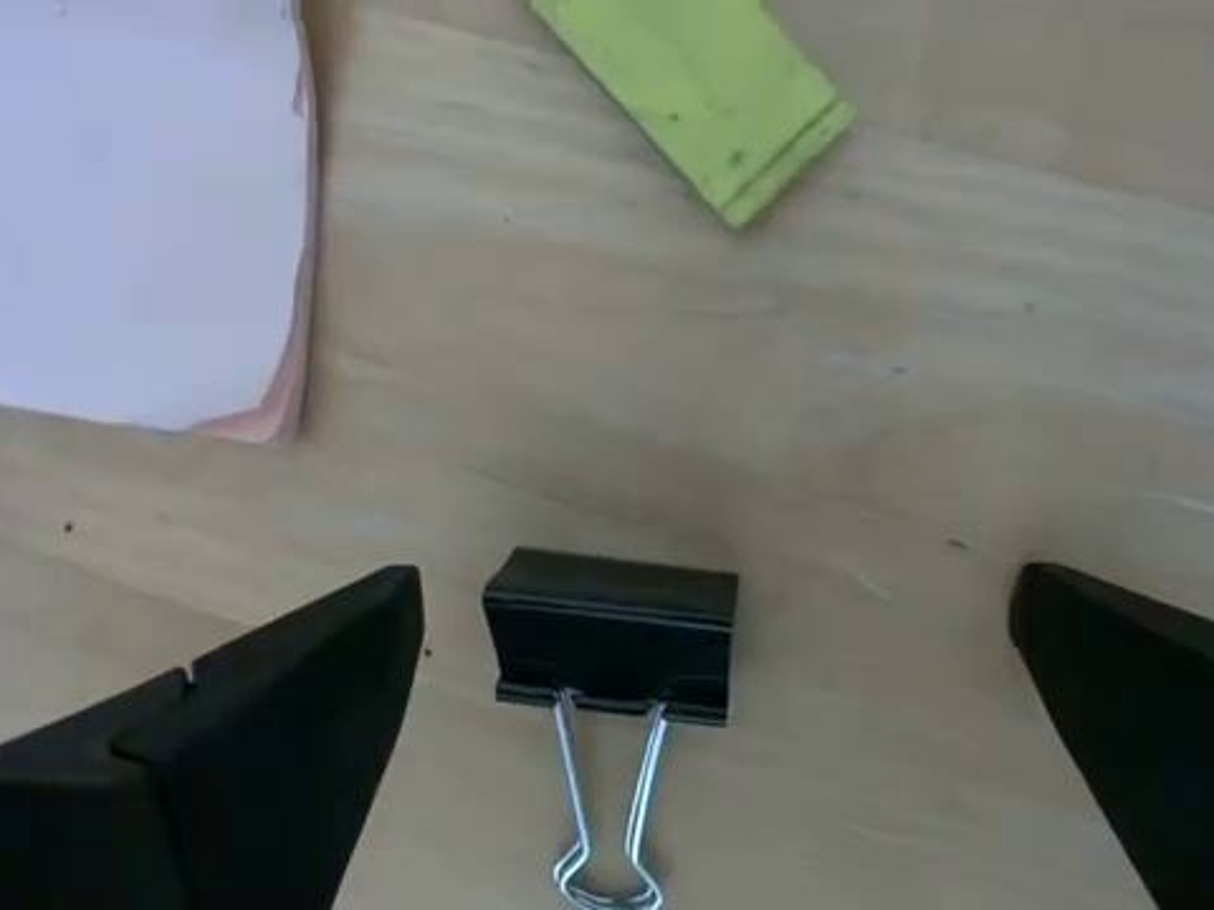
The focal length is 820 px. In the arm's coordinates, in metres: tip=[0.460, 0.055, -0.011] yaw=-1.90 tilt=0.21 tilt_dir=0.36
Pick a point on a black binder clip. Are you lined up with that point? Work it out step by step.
Black binder clip: at (613, 630)
Where the gripper would land: (718, 598)
Gap right in the picture ~ -0.012 m
Gap up in the picture ~ 0.001 m
Picture right, in the arm's axes = (cos(yaw), sin(yaw)) = (cos(-1.90), sin(-1.90)) = (-0.323, -0.946)
Picture up, in the arm's axes = (-sin(yaw), cos(yaw)) = (0.946, -0.323)
Move = gap right * picture right + gap up * picture up = -0.012 * (-0.323, -0.946) + 0.001 * (0.946, -0.323) = (0.005, 0.011) m
Goal = tip + move = (0.460, 0.055) + (0.005, 0.011) = (0.465, 0.066) m
Length of the move = sqrt(0.005**2 + 0.011**2) = 0.012 m
Lined up (within 0.02 m)? 0.012 < 0.02, so yes
